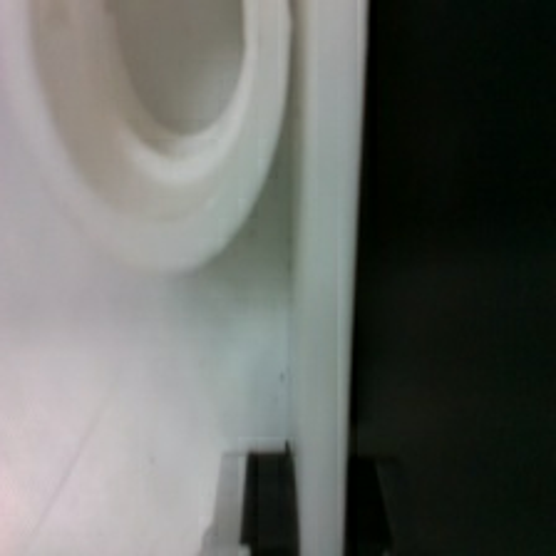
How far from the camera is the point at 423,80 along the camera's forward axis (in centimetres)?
8.6

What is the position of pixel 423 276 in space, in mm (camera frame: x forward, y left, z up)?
(94, -34, 0)

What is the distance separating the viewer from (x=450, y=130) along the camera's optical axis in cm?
8.8

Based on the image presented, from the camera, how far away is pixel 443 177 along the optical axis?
90mm

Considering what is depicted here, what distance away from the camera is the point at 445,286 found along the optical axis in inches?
3.74

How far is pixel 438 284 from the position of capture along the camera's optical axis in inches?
3.73

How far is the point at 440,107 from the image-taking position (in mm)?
87

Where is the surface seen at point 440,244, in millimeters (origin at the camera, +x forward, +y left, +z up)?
(93, -37, 4)

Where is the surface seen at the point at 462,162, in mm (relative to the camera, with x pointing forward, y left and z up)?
(89, -41, 14)

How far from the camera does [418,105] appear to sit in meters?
0.087

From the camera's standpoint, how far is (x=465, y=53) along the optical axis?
0.085m

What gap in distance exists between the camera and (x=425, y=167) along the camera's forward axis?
8.9cm
